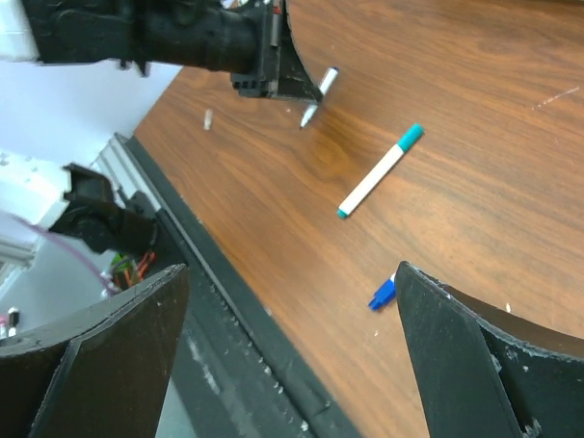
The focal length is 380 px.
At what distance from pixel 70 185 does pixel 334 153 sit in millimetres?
309

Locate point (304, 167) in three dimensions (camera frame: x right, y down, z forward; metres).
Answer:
(0.015, -0.063, 0.462)

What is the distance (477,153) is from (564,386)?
0.338 meters

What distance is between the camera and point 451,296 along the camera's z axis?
0.344 ft

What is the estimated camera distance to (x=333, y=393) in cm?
34.6

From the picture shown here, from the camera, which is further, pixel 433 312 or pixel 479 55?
pixel 479 55

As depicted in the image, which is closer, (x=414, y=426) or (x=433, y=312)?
(x=433, y=312)

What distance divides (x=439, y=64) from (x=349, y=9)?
183 mm

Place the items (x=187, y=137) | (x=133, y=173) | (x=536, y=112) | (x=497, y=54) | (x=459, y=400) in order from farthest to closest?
(x=133, y=173), (x=187, y=137), (x=497, y=54), (x=536, y=112), (x=459, y=400)

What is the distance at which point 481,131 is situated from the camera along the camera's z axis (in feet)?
1.177

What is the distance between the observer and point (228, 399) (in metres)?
0.395

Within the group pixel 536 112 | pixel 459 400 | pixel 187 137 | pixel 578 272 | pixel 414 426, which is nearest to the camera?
pixel 459 400

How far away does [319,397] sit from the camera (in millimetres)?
352

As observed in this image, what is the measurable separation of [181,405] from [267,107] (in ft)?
1.305

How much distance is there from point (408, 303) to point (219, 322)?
0.348 meters

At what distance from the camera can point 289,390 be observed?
369 mm

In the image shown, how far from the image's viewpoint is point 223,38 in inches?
13.90

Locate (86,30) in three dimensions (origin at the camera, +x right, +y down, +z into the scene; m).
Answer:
(-0.160, -0.147, 0.295)

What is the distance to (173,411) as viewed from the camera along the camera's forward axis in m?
0.426

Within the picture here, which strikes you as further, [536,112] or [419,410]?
[536,112]

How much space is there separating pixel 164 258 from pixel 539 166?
45.3 centimetres

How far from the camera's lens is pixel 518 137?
338mm

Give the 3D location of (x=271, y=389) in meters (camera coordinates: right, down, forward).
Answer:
(-0.021, 0.172, 0.377)
